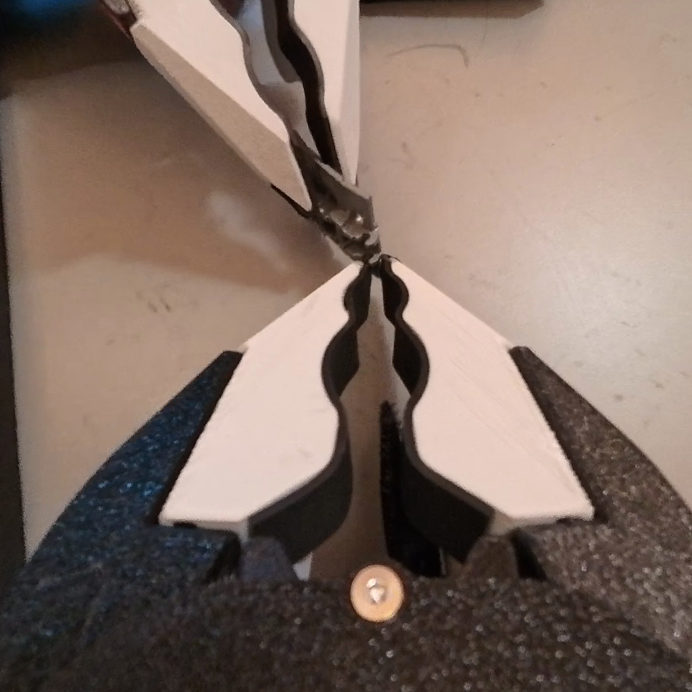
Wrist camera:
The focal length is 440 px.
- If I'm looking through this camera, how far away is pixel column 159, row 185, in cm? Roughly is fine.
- Around 19 centimetres
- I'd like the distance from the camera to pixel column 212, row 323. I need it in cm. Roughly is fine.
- Around 17 centimetres
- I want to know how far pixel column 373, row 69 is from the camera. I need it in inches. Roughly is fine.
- Around 8 inches
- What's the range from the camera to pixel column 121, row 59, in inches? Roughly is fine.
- Around 8 inches
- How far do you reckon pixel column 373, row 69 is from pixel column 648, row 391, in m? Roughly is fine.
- Around 0.18 metres
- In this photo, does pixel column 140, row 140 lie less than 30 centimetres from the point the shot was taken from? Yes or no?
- Yes
